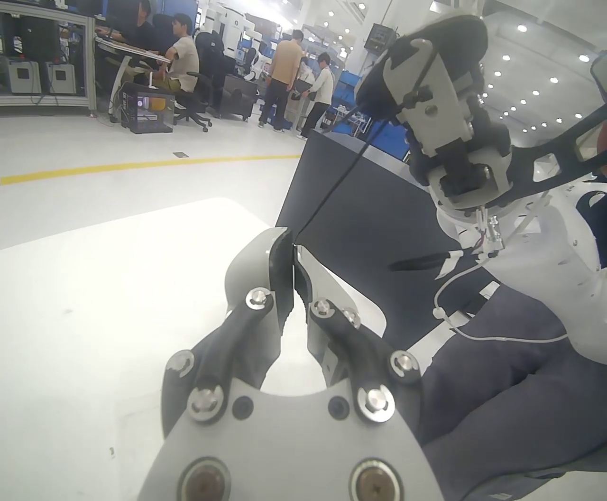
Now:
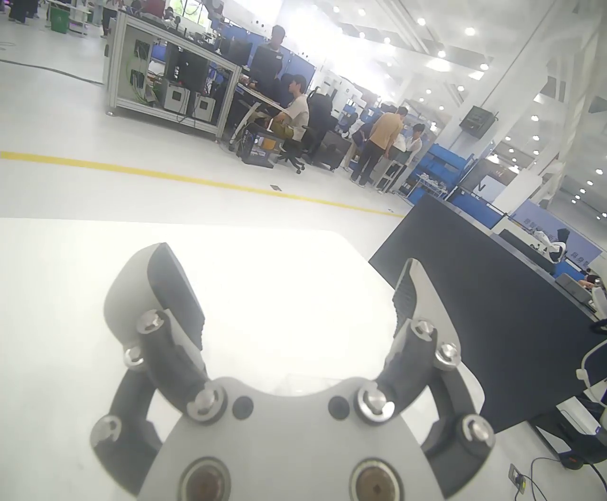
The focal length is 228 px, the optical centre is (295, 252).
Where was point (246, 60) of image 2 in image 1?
[100, 7]
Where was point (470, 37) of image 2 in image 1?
out of view
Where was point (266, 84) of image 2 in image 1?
[129, 32]
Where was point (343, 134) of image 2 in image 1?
[246, 75]
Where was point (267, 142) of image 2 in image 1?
[155, 102]
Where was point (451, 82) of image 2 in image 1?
[351, 1]
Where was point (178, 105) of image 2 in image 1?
[28, 84]
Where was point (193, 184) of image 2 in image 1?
[74, 175]
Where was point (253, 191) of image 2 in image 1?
[155, 165]
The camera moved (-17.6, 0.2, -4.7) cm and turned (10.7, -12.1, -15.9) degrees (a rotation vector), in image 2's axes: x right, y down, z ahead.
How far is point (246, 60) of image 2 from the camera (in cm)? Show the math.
Same point in image 1: (100, 7)
Lens distortion: too large to triangulate
Depth by eye ≈ 276.0 cm
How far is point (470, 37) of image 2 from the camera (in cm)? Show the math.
Same point in image 1: out of view, so can't triangulate
Depth by eye ≈ 462.3 cm
